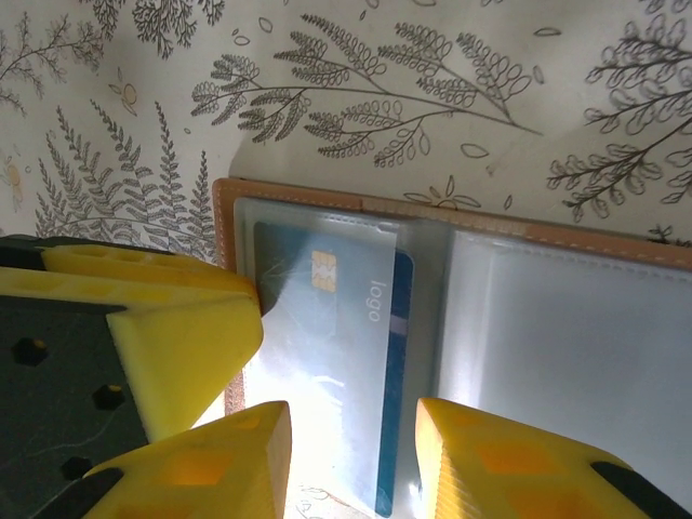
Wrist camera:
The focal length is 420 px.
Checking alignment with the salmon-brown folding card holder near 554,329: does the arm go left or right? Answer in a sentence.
Measured against the claw, the salmon-brown folding card holder near 554,329 lies right.
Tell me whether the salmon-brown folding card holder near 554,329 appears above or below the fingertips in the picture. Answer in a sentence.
The salmon-brown folding card holder near 554,329 appears above the fingertips in the picture.
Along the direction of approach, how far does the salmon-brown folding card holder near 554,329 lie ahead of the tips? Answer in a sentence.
In the pointing direction, the distance still to close between the jaws and the salmon-brown folding card holder near 554,329 is 1.0 cm.
